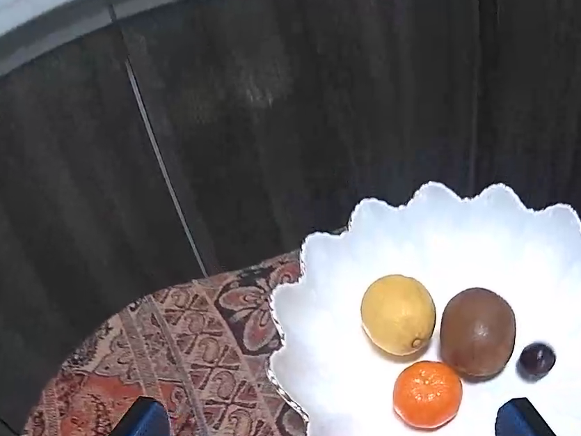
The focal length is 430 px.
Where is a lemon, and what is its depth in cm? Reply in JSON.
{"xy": [398, 313], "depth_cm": 29.3}
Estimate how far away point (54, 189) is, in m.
0.370
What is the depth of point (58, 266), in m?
0.418
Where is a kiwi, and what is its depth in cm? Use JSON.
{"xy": [478, 333], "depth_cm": 27.5}
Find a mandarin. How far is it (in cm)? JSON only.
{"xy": [428, 393], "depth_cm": 25.9}
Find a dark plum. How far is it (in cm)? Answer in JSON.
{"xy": [536, 361], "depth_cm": 27.5}
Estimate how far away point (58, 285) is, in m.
0.430
